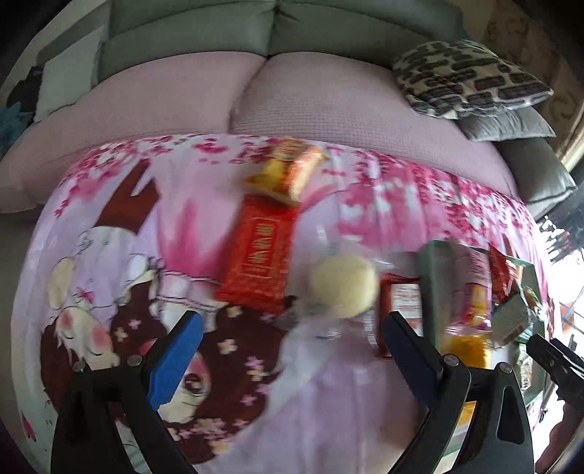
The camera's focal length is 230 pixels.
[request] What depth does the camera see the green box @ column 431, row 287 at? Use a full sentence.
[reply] The green box @ column 431, row 287 appears at a camera distance of 18.4 centimetres.
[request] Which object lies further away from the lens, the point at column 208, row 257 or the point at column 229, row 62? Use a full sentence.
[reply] Between the point at column 208, row 257 and the point at column 229, row 62, the more distant from the lens is the point at column 229, row 62.
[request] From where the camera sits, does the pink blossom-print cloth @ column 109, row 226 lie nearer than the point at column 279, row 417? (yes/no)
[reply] No.
